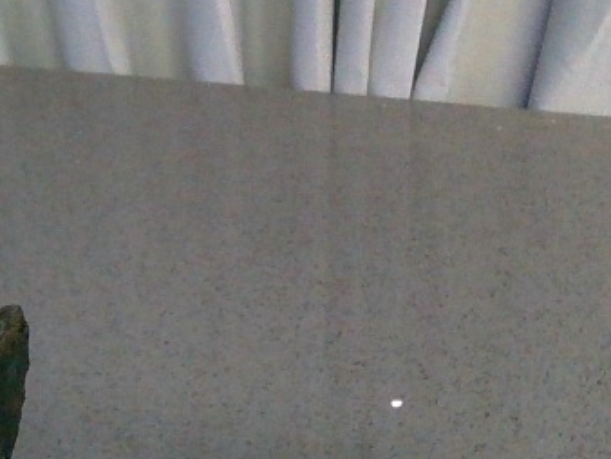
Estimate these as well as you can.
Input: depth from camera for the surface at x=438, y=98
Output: 64.8 cm
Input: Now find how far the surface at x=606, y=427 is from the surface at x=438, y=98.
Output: 35.0 cm
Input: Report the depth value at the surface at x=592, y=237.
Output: 49.7 cm
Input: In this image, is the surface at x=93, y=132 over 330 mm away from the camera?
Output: Yes
